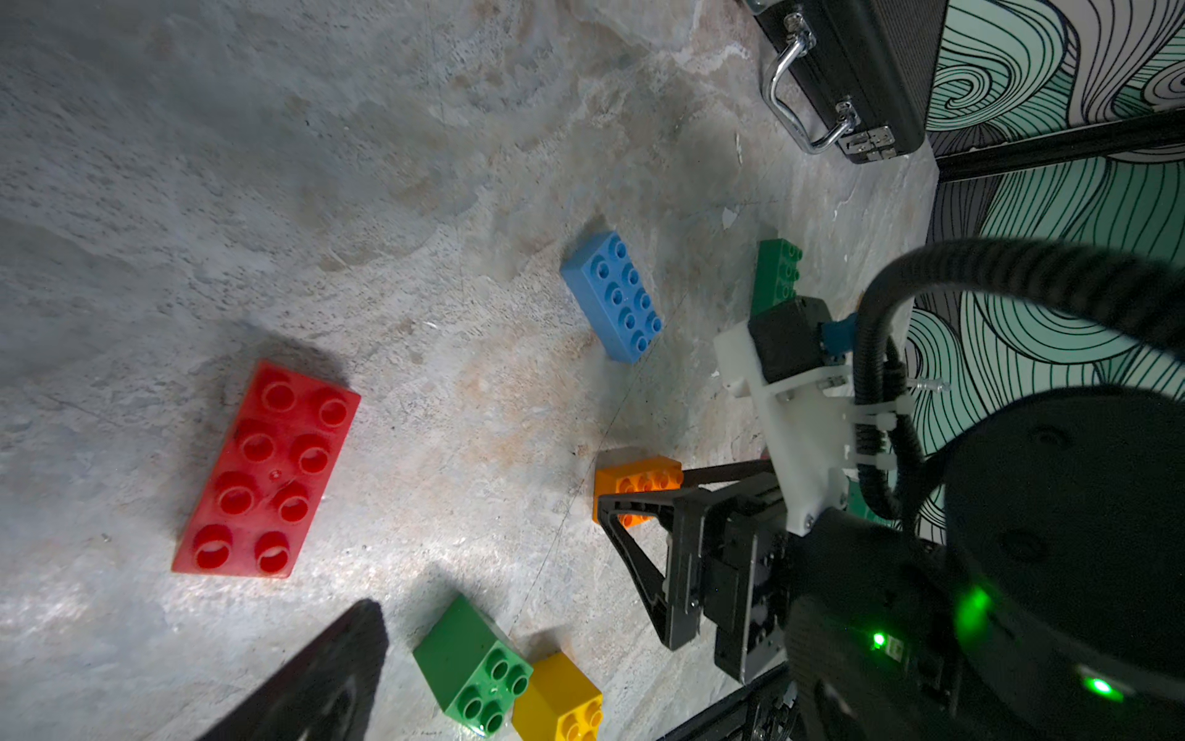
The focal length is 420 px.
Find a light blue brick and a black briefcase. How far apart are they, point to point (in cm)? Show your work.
Light blue brick: at (602, 279), depth ≈ 21.3 cm
Black briefcase: at (858, 50), depth ≈ 31.1 cm
Difference in the image plane ≈ 26.8 cm
Depth difference = 31.1 − 21.3 = 9.8 cm
Distance = √(difference in the image plane² + depth difference²) = √(26.8² + 9.8²) = 28.5 cm
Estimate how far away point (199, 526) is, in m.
0.13
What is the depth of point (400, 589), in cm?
18.8
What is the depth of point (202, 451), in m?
0.14
